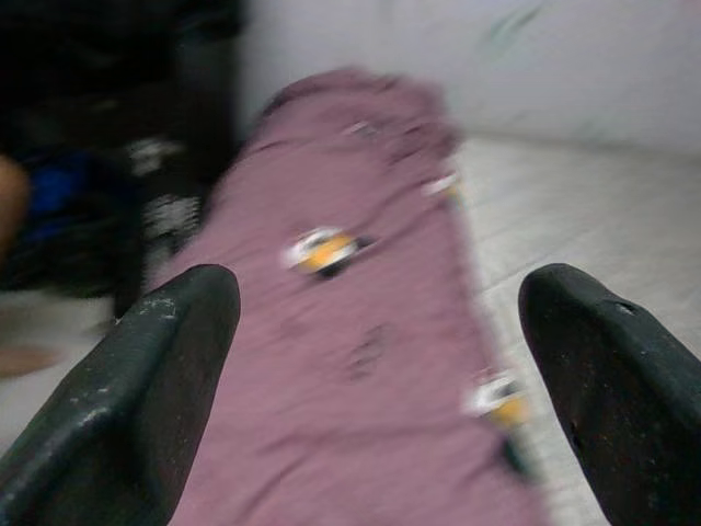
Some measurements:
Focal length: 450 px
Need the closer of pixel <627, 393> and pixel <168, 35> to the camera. Pixel <627, 393>.
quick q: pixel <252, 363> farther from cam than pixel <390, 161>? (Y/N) N.
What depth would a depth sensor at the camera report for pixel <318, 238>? 27.4 in.
